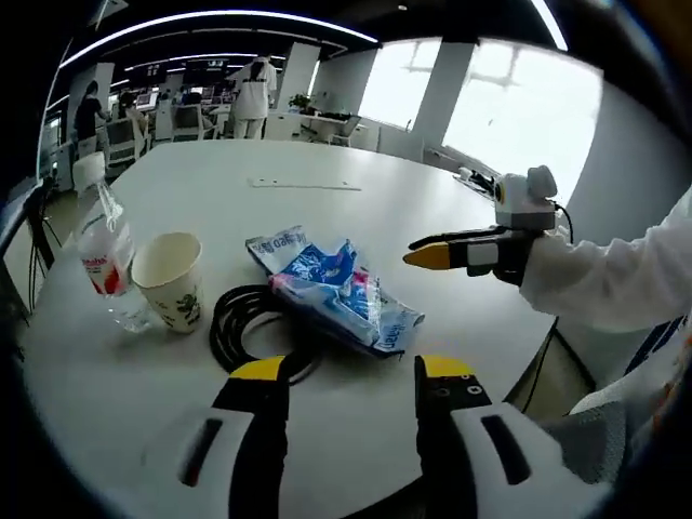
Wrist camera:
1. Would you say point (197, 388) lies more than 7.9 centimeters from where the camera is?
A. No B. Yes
B
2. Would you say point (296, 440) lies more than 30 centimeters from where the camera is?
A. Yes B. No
B
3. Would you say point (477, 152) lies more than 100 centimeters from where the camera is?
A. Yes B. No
A
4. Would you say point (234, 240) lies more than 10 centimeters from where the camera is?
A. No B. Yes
B
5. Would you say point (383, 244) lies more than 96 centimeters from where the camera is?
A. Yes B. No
B
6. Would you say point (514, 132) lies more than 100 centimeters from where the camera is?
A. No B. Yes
B
